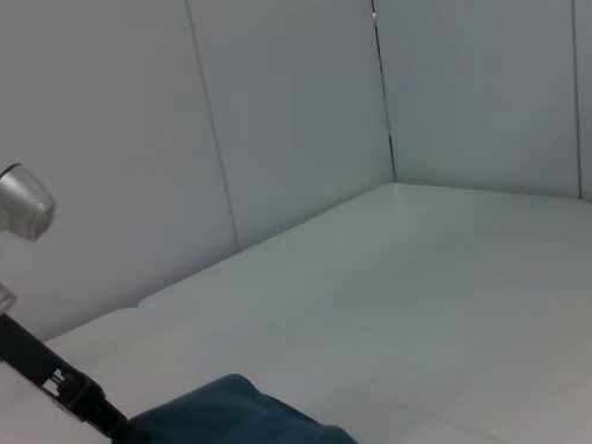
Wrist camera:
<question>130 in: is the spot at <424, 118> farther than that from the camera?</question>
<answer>No</answer>
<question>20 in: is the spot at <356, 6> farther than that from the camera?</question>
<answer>Yes</answer>
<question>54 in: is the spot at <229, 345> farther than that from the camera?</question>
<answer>No</answer>
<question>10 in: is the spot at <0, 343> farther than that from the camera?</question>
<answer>Yes</answer>
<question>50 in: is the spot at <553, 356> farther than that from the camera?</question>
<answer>No</answer>
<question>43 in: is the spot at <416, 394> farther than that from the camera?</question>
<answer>No</answer>
